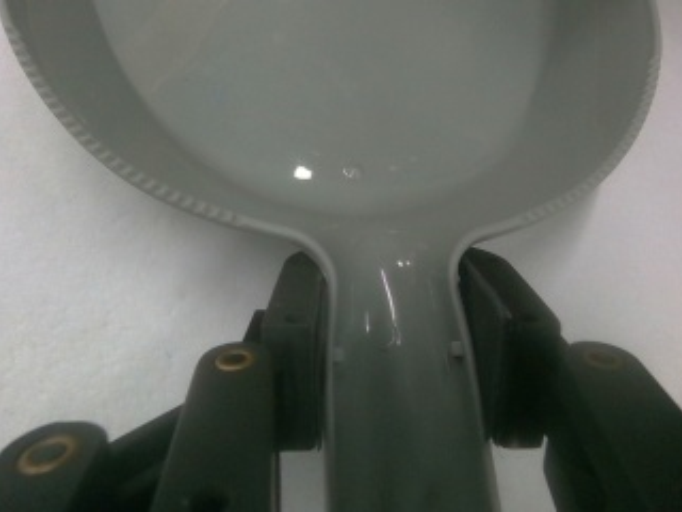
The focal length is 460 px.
<question>I want the one farther from the camera, the spot at pixel <680, 94> or the spot at pixel <1, 133>.</question>
<answer>The spot at pixel <680, 94>.</answer>
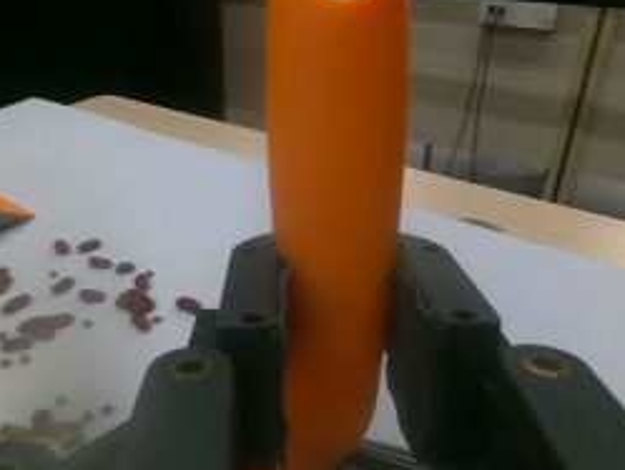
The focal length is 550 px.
<question>I want the one farther from the camera, the spot at pixel <463, 338> or the spot at pixel <56, 157>.</question>
<answer>The spot at pixel <56, 157>.</answer>
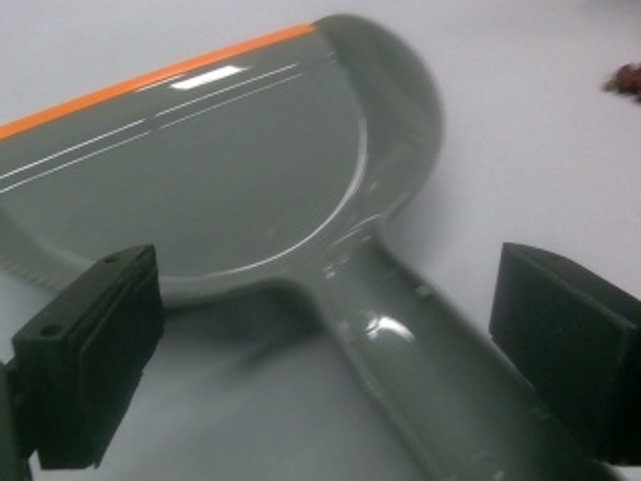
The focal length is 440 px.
<question>I want the one farther from the camera, the spot at pixel <417, 107> or the spot at pixel <605, 219>.</question>
<answer>The spot at pixel <417, 107>.</answer>
